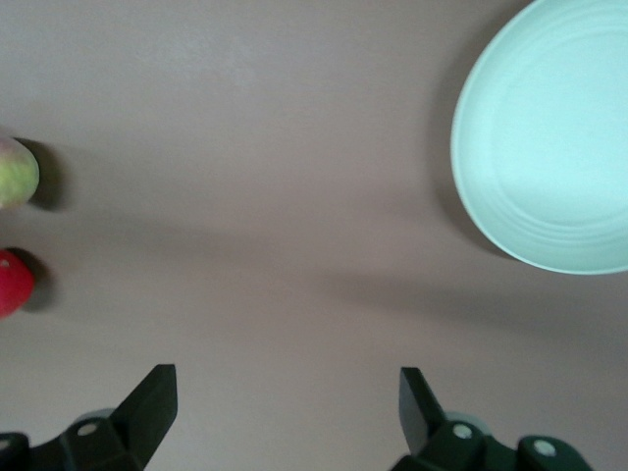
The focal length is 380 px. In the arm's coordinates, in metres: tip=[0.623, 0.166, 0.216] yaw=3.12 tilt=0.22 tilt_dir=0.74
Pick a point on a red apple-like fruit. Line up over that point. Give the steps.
Red apple-like fruit: at (16, 277)
Going straight down, the gripper lands at: (337, 241)
Offset right in the picture: about -0.343 m
Offset up in the picture: about -0.043 m
Picture right, in the arm's axes = (cos(yaw), sin(yaw)) = (cos(3.12), sin(3.12)) = (-1.000, 0.022)
Picture up, in the arm's axes = (-sin(yaw), cos(yaw)) = (-0.022, -1.000)
Move = offset right * picture right + offset up * picture up = -0.343 * (-1.000, 0.022) + (-0.043) * (-0.022, -1.000) = (0.344, 0.035) m
Goal = tip + move = (0.623, 0.166) + (0.344, 0.035) = (0.967, 0.201) m
Length of the move = sqrt(0.344^2 + 0.035^2) = 0.346 m
Lined up before moving (within 0.02 m)? 0.346 >= 0.02, so no
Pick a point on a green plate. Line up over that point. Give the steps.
Green plate: at (540, 132)
Going straight down, the gripper lands at: (337, 241)
Offset right in the picture: about 0.169 m
Offset up in the picture: about 0.101 m
Picture right, in the arm's axes = (cos(yaw), sin(yaw)) = (cos(3.12), sin(3.12)) = (-1.000, 0.022)
Picture up, in the arm's axes = (-sin(yaw), cos(yaw)) = (-0.022, -1.000)
Move = offset right * picture right + offset up * picture up = 0.169 * (-1.000, 0.022) + 0.101 * (-0.022, -1.000) = (-0.171, -0.097) m
Goal = tip + move = (0.623, 0.166) + (-0.171, -0.097) = (0.452, 0.069) m
Length of the move = sqrt((-0.171)^2 + (-0.097)^2) = 0.197 m
Lined up before moving (within 0.02 m)? 0.197 >= 0.02, so no
